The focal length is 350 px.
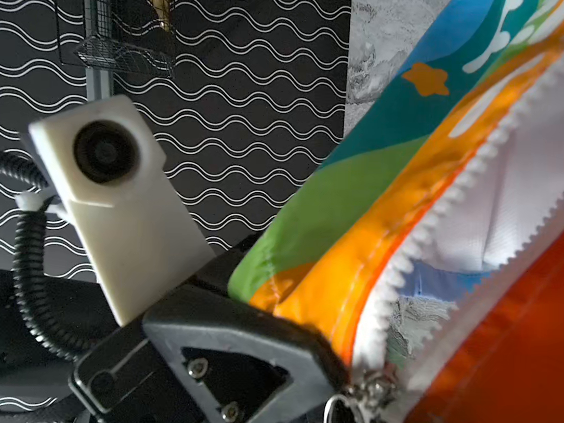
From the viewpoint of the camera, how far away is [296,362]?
0.288 feet

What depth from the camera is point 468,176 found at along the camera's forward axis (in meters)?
0.073

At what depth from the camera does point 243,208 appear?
2.190ft

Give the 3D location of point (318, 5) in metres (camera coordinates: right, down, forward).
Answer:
(0.072, -0.347, 0.663)

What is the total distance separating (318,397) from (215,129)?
1.958 ft

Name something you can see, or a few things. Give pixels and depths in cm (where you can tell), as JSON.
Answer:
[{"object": "slider", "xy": [375, 390], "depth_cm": 7.8}, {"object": "teeth", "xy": [458, 193]}]

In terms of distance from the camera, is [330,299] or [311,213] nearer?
[330,299]

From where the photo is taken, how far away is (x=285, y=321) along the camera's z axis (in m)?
0.094

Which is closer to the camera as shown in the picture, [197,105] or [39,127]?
[39,127]

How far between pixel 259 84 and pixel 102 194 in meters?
0.555

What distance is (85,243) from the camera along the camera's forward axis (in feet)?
0.452

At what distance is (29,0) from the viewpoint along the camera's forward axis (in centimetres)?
57.5

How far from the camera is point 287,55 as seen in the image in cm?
66.1

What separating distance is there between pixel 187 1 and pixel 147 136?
1.842 feet

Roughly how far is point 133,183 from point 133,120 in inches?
0.88

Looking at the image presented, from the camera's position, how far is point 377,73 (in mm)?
503

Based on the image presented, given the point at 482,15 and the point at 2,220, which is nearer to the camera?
the point at 482,15

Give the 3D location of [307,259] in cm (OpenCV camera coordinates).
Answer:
(0.8, 1.4, 10.3)
